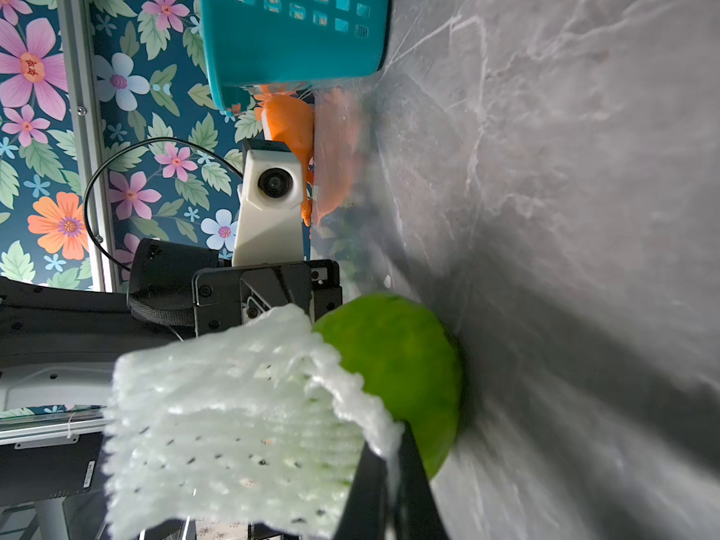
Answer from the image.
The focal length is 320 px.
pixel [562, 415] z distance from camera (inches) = 3.3
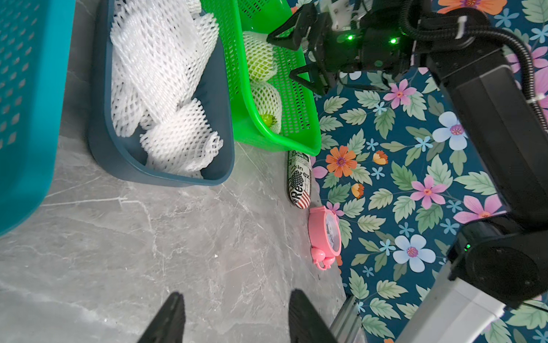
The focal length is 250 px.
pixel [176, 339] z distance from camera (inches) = 3.2
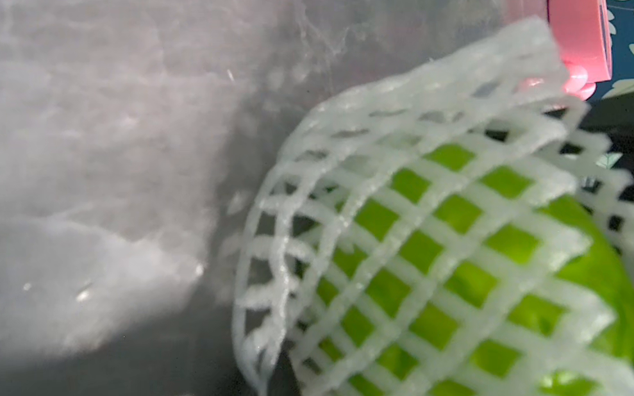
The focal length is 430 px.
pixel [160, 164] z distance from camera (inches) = 3.3
